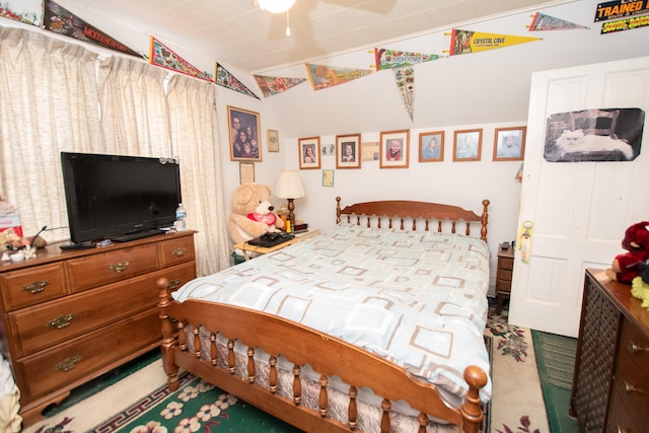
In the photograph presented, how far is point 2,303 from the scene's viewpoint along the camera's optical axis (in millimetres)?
1535

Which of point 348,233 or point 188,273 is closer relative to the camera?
point 188,273

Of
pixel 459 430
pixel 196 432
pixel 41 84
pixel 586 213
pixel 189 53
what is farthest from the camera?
pixel 189 53

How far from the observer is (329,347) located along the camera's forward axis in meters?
1.25

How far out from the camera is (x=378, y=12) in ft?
7.60

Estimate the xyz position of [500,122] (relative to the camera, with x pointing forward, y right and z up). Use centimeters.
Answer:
(313, 195, 105)

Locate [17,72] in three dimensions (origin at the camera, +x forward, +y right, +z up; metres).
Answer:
(1.88, -2.05, 0.96)

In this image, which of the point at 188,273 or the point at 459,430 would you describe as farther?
the point at 188,273

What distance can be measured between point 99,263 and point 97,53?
1686 millimetres

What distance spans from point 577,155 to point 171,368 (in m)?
3.46

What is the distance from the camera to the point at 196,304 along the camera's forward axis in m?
1.68

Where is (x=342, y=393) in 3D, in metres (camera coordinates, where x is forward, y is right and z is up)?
(1.33, 0.08, -0.84)

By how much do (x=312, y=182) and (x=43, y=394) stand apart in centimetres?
350

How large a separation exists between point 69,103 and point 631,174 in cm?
429

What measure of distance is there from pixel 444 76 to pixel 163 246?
313cm

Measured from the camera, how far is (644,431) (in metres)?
0.99

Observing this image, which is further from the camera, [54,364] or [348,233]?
[348,233]

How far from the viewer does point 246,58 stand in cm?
323

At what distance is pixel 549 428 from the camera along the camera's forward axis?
1.61 m

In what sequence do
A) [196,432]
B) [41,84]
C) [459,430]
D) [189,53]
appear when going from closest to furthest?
1. [459,430]
2. [196,432]
3. [41,84]
4. [189,53]

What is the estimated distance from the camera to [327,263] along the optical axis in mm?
2418

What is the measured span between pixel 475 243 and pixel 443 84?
1.71 meters

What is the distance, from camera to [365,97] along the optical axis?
3424 mm
